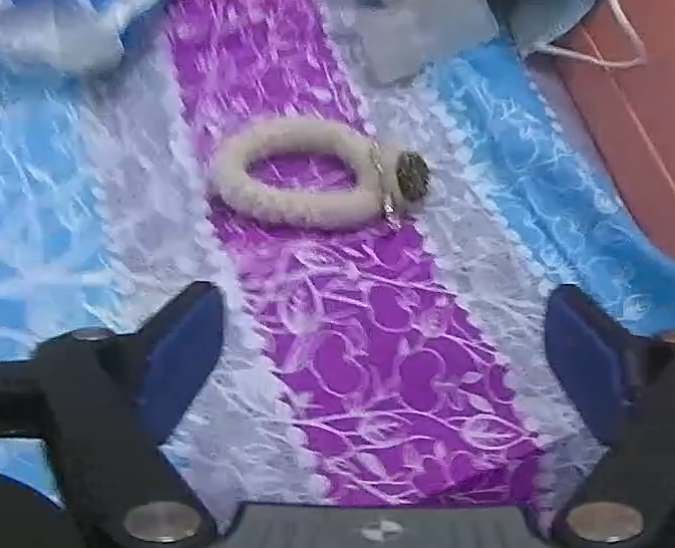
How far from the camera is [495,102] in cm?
32.4

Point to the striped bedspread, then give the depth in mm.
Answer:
(368, 355), 264 mm

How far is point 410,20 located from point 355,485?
220mm

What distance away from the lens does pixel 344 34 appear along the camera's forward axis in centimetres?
34.5

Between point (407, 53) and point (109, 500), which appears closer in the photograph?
point (109, 500)

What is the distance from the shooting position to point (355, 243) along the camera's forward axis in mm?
289

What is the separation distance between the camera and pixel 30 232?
10.16 inches

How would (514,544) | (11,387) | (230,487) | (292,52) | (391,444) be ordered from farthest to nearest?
(292,52)
(391,444)
(230,487)
(11,387)
(514,544)

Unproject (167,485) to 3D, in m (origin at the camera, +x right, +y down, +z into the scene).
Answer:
(-0.017, 0.021, 0.071)

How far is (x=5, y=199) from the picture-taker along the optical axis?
26.1 cm

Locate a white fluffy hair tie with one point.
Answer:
(303,177)

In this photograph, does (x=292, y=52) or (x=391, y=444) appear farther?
(x=292, y=52)

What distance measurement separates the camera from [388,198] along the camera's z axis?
0.963ft

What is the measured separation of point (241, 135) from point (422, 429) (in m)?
0.134

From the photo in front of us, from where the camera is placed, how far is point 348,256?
0.286 meters

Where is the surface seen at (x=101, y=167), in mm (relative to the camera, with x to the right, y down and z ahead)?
(-92, -39, 282)

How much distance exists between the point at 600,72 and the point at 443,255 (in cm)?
13.9

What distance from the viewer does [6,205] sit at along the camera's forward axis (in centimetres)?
26.0

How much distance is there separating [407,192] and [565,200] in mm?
71
